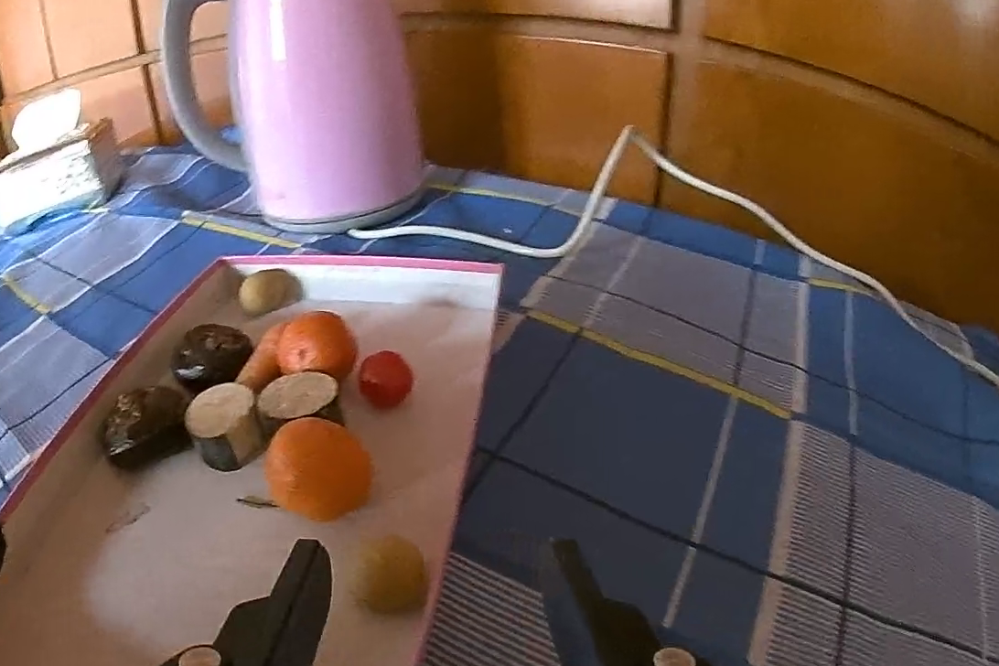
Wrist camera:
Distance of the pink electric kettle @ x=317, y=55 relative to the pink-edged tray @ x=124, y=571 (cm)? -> 34.4
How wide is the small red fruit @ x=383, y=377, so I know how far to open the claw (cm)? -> 2.5
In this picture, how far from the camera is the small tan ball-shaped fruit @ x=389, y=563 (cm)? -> 17.4
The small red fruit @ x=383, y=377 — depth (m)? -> 0.252
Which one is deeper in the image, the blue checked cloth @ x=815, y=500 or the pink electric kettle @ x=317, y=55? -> pink electric kettle
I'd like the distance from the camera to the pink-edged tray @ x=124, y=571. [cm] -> 19.7
